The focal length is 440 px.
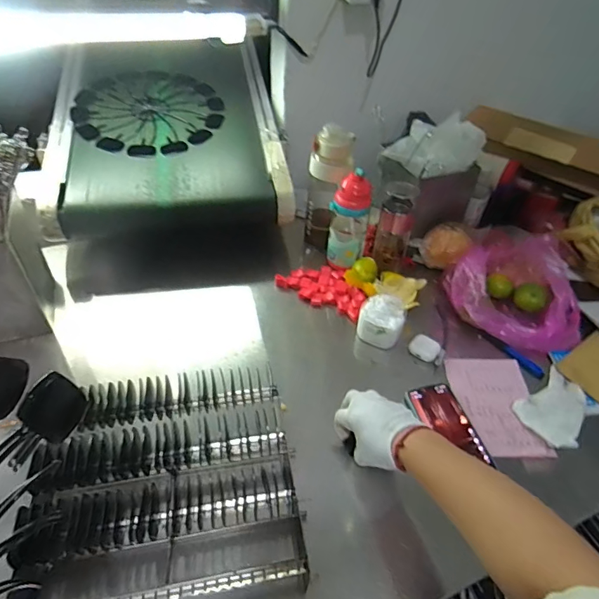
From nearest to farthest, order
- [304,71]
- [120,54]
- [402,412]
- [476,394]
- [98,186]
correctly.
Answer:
[402,412] < [476,394] < [98,186] < [304,71] < [120,54]

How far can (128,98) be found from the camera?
1026 millimetres

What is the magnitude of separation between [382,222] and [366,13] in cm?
44.3

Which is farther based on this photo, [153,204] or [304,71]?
[304,71]

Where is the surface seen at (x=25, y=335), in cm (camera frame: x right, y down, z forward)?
(-46.9, 6.1, 75.1)

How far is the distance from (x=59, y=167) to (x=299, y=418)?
1042mm

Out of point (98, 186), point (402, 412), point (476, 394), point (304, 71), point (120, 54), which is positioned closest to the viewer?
point (402, 412)

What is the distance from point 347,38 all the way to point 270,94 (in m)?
0.23

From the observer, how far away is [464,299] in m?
0.78

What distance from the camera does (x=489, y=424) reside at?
0.67 m

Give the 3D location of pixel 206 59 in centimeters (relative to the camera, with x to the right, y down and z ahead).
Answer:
(-24.0, -61.9, 113.3)

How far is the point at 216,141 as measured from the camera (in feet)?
3.19

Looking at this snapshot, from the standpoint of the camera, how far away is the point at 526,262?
0.88 m

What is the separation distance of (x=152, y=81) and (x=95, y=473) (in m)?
0.93

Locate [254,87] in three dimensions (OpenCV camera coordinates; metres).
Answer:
(-0.111, -0.526, 1.090)

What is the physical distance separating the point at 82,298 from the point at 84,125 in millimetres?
372

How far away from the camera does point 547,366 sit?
0.76 meters

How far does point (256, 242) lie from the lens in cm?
104.5

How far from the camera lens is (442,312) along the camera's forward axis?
0.86m

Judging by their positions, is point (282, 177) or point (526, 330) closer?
point (526, 330)

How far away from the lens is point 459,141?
0.83 metres

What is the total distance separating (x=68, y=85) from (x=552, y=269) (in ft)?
3.66
